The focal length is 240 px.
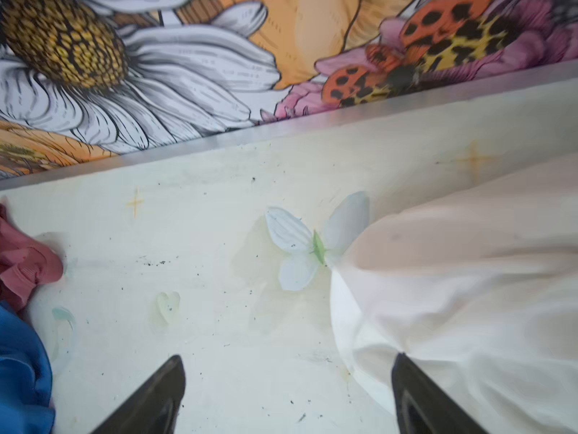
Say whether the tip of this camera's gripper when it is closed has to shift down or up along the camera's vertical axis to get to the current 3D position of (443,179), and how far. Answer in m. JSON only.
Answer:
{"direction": "up", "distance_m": 0.084}

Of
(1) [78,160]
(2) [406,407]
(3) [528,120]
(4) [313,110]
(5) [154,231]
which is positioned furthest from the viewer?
(1) [78,160]

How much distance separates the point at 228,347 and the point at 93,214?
271mm

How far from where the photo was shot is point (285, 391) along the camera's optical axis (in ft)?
0.718

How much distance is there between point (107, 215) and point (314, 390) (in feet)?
1.095

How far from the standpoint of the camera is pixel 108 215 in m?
0.334

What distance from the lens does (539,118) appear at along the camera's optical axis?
194 millimetres

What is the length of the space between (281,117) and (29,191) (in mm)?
447

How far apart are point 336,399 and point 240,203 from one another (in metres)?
0.199

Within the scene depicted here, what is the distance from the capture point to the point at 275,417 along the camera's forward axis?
21.8cm

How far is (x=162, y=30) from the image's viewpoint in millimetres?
184

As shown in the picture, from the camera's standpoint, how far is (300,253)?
0.237 m

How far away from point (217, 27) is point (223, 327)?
248mm

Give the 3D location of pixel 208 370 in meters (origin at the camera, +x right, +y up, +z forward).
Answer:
(-0.085, -0.150, 0.247)

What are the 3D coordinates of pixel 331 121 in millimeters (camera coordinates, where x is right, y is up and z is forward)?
(44, 92, 255)

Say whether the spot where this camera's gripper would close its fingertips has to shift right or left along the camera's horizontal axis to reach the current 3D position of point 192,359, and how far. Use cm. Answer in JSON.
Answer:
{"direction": "left", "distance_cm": 10.3}

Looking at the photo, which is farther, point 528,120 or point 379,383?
point 528,120

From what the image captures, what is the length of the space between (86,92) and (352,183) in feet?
0.905

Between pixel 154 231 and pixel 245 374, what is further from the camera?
pixel 154 231

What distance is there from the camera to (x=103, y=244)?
0.329m

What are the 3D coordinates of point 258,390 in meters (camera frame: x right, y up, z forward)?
(-0.029, -0.157, 0.227)

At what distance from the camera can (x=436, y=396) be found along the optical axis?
0.223 ft

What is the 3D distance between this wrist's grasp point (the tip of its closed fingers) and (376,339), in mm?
104

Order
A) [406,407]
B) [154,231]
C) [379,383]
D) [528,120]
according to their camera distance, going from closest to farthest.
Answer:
[406,407]
[379,383]
[528,120]
[154,231]

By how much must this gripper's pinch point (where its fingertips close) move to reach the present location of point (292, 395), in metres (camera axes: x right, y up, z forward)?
(0.004, -0.099, 0.124)

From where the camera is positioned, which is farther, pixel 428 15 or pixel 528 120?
pixel 528 120

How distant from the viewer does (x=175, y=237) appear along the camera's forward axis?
0.291 meters
